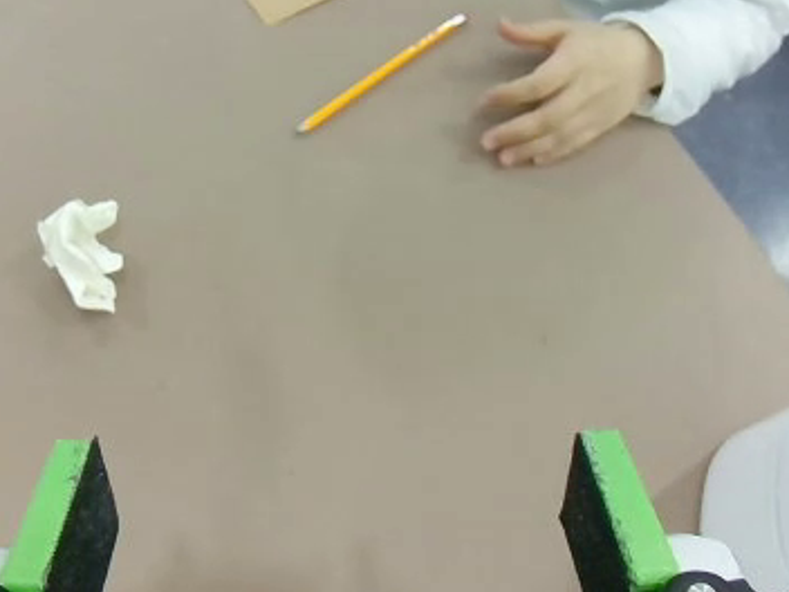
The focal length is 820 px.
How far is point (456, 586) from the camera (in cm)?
45.5
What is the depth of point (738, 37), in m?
0.632
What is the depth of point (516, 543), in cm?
47.0
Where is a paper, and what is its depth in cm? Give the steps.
Position in the image: (72, 252)
Edges: (75, 200), (85, 307)
Apparent size = sqrt((85 - 75)^2 + (307 - 200)^2) = 107 px
Physical size ≈ 6.7 cm
Depth = focal length * physical size / apparent size = 820 * 6.7 / 107 = 51.3 cm
